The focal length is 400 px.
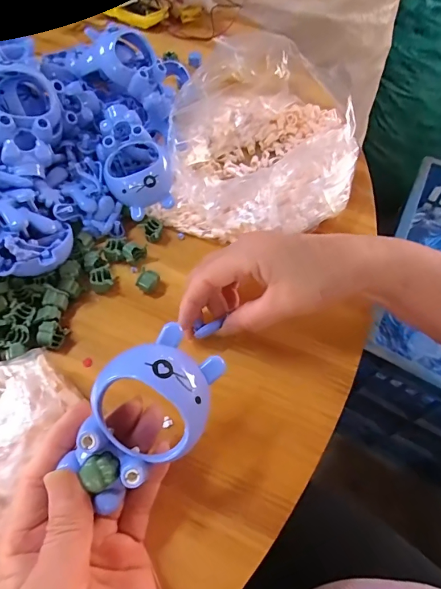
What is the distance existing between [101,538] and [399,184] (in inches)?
62.34

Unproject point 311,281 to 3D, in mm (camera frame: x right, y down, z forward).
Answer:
(56, -8, 245)

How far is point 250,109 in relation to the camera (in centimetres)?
43.6

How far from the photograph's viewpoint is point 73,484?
7.17 inches

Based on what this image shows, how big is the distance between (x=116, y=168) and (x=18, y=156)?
0.282 feet

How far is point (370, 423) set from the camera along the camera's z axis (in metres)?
0.92

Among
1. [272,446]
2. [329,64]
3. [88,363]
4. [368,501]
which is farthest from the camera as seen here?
[368,501]

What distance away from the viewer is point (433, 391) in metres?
0.70

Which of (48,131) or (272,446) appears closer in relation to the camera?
(272,446)

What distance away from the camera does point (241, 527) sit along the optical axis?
22.9 centimetres

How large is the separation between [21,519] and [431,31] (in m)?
1.49

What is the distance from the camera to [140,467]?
187 millimetres

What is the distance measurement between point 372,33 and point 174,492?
827 mm

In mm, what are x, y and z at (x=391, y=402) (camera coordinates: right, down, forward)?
(352, 223, 818)

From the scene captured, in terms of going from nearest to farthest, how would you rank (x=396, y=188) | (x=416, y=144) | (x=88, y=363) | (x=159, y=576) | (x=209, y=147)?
(x=159, y=576) < (x=88, y=363) < (x=209, y=147) < (x=416, y=144) < (x=396, y=188)

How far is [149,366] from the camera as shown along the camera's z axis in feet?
0.62

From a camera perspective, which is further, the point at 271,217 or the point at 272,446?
the point at 271,217

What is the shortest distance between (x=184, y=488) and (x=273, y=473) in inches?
2.19

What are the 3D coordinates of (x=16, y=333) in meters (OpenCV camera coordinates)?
(-0.143, 0.027, 0.279)

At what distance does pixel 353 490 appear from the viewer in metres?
0.91

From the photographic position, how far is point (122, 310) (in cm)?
30.9

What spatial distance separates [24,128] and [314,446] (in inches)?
12.70

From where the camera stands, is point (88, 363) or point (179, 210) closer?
point (88, 363)
